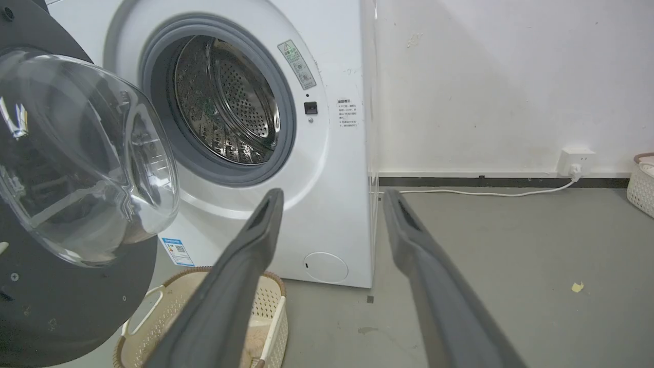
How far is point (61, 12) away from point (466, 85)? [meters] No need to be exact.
1.04 m
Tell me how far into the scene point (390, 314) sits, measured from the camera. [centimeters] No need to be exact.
60 cm
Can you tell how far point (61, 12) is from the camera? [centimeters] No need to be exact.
44 cm
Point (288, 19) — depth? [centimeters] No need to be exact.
37 cm
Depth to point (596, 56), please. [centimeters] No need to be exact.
70 cm
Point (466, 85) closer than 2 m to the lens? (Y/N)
Y
